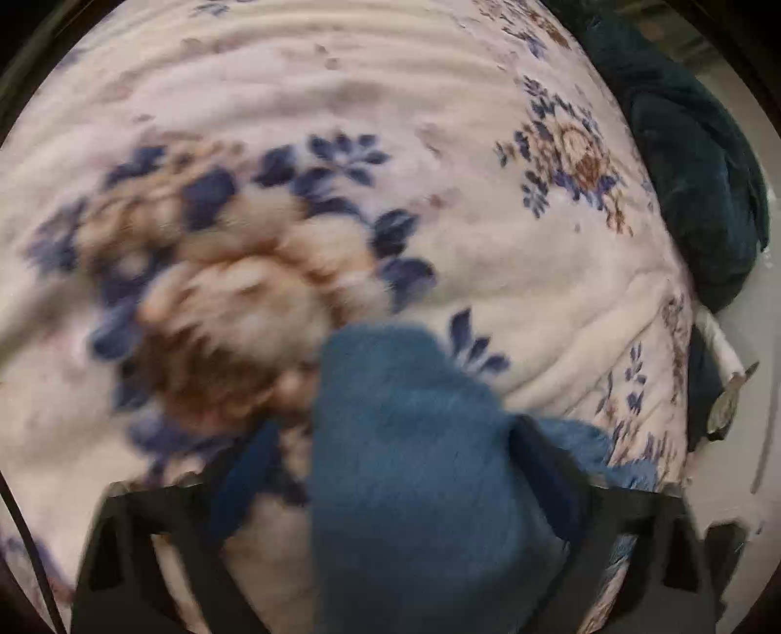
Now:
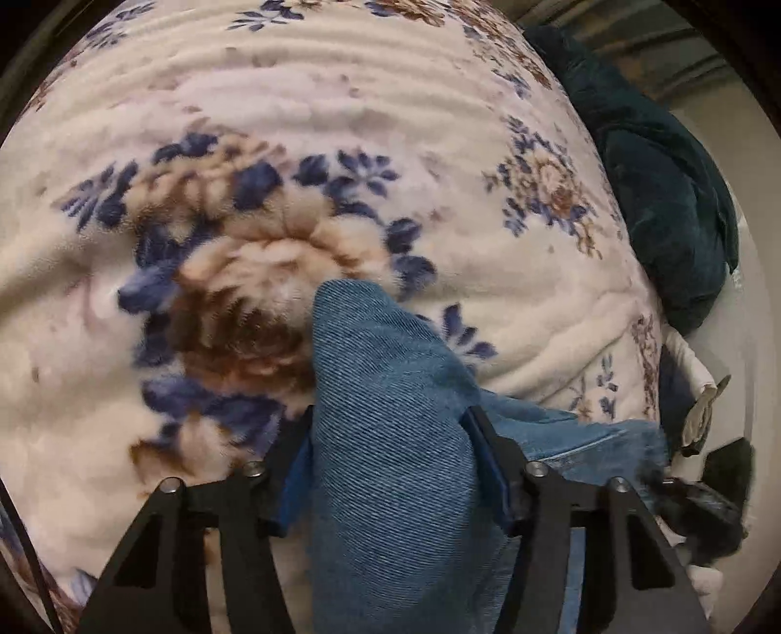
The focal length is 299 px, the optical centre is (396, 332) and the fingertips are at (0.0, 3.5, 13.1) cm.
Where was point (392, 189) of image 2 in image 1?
[380, 176]
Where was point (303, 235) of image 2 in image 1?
[267, 250]
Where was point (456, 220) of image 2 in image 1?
[464, 204]
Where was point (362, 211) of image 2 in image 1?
[341, 208]
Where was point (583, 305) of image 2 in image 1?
[614, 289]
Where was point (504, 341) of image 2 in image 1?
[523, 346]
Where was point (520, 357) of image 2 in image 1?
[540, 363]
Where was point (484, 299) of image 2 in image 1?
[500, 297]
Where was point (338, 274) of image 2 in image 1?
[312, 295]
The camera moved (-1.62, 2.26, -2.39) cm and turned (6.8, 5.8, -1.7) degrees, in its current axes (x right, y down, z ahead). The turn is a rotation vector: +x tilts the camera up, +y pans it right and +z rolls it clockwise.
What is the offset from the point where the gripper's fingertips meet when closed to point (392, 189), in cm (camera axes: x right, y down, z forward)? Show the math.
Same point in image 1: (380, 176)
Lens distortion: significant, but it mostly cancels in the depth
Without the rotation = (380, 176) rotated by (-6.8, -5.8, 1.7) degrees = (355, 217)
Disparity in x = 355 − 392 = -37 px
Pixels from centre = 355 − 396 = -41 px
Depth = (focal length × move right − pixels from centre × move ahead) / disparity = (299 × (-1.62) − (-41) × (-2.39)) / (-37) = (-484.38 − 97.99) / (-37) = -582.37 / (-37) = 15.7 cm
Right of the camera ≈ -0.2 cm
Down from the camera ≈ -8.1 cm
Offset = (right, down, depth) − fingertips = (-0.2, -8.1, 15.7) − (0.0, 3.5, 13.1) = (-0.2, -11.6, 2.6) cm
Between the fingers? no
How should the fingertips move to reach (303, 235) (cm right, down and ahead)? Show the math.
Same point in image 1: (267, 250)
Lens distortion: small
Without the rotation = (267, 250) rotated by (-6.8, -5.8, 1.7) degrees = (235, 280)
Disparity in x = 235 − 303 = -68 px
Pixels from centre = 235 − 396 = -161 px
Depth = (focal length × move right − pixels from centre × move ahead) / disparity = (299 × (-1.62) − (-161) × (-2.39)) / (-68) = (-484.38 − 384.79) / (-68) = -869.17 / (-68) = 12.8 cm
Right of the camera ≈ -4.3 cm
Down from the camera ≈ -4.5 cm
Offset = (right, down, depth) − fingertips = (-4.3, -4.5, 12.8) − (0.0, 3.5, 13.1) = (-4.3, -8.0, -0.3) cm
Between the fingers? no
